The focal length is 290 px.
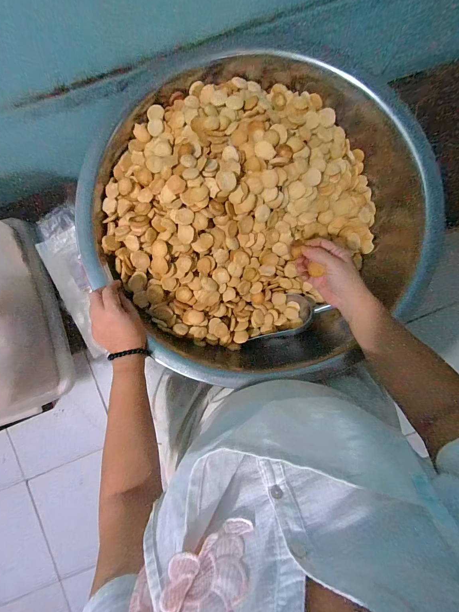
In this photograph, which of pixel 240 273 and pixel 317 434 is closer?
pixel 317 434

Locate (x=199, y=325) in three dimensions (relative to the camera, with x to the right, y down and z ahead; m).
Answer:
(-0.064, 0.041, 0.589)

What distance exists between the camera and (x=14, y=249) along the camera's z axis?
62.1 centimetres

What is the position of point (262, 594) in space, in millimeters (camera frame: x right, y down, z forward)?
(21, 186, 180)

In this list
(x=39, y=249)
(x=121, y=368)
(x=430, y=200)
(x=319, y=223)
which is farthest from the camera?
(x=39, y=249)

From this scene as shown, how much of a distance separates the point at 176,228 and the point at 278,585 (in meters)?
0.507

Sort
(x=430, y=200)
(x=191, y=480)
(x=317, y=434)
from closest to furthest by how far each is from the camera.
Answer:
1. (x=191, y=480)
2. (x=317, y=434)
3. (x=430, y=200)

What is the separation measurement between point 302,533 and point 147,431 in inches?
10.54

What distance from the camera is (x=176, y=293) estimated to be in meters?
0.578

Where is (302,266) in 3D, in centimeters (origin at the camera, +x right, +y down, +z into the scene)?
(12.4, -6.6, 49.9)

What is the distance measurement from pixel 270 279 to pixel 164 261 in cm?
23.5

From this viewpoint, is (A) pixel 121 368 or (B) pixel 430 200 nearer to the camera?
(A) pixel 121 368

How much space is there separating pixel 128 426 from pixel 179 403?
16.2cm

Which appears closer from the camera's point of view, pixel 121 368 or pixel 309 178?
pixel 121 368

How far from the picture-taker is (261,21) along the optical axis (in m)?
0.587

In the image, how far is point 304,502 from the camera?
22.2 centimetres

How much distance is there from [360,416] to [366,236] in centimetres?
48.6

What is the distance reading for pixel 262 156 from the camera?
53.0cm

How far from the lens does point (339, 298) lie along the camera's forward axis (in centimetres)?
46.3

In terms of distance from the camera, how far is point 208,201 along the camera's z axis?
523 mm

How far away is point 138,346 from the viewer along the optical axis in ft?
1.493

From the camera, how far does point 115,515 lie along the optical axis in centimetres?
31.2

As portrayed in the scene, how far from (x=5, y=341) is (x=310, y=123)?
0.761 meters
